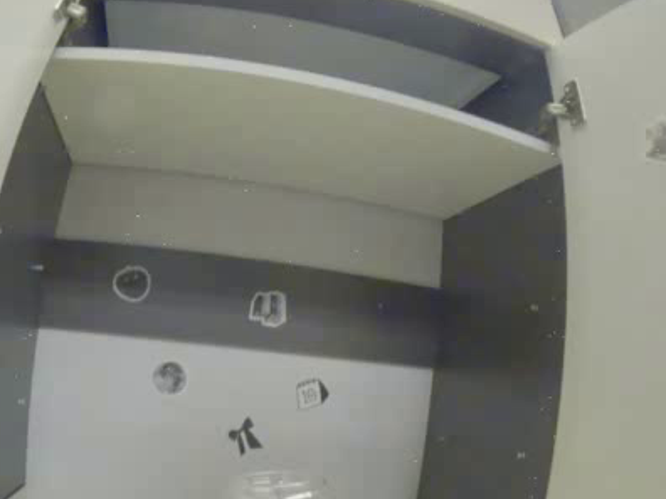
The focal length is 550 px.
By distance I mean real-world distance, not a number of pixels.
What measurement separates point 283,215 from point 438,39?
32.4 cm

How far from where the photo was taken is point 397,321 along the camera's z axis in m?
0.705

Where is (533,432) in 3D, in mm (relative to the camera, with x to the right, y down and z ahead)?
(199, 187, 465)

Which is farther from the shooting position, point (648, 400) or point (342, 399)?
point (342, 399)

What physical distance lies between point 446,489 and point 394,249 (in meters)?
0.363

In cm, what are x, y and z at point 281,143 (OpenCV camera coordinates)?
(-5.2, -13.3, 57.6)

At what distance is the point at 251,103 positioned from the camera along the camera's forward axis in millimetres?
491

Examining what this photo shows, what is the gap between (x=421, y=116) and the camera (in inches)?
19.58

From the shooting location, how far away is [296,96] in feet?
1.569

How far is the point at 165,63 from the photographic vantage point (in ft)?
1.386

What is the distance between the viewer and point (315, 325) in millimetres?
666

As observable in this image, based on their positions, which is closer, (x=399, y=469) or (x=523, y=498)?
(x=523, y=498)

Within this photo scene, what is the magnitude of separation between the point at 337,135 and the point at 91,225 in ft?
1.033

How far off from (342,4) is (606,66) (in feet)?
0.912

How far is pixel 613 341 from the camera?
399mm

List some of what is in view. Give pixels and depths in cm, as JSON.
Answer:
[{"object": "cabinet", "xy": [269, 138], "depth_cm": 56.7}]

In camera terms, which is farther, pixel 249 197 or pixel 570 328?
pixel 249 197

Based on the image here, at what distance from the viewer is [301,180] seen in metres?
0.672
